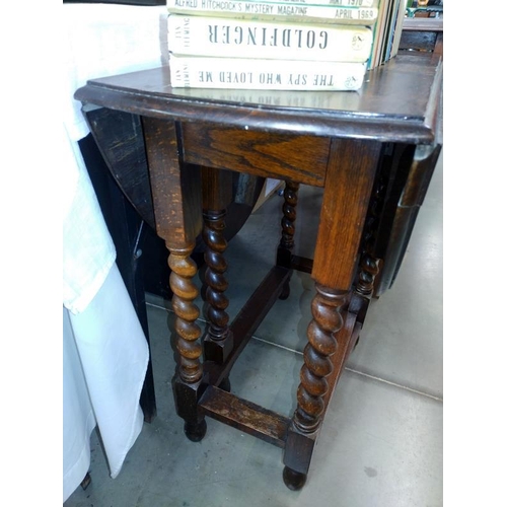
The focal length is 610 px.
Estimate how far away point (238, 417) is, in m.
1.405
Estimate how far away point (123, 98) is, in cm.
96.2
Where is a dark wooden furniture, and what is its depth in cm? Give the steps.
Position in the image: (352, 219)
Edges: (239, 426), (309, 94)
Span in pixels = sqrt((309 - 239)^2 + (426 - 94)^2) = 339 px
True span ≈ 58.9 cm
Depth = focal length * true span / span in pixels = 610 * 58.9 / 339 = 106.0 cm
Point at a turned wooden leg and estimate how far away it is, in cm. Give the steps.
Position in the image: (332, 294)
Edges: (295, 489), (356, 142)
Span in pixels = sqrt((356 - 295)^2 + (489 - 142)^2) = 352 px
True span ≈ 63.1 cm
Depth = focal length * true span / span in pixels = 610 * 63.1 / 352 = 109.3 cm
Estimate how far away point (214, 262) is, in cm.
149.9
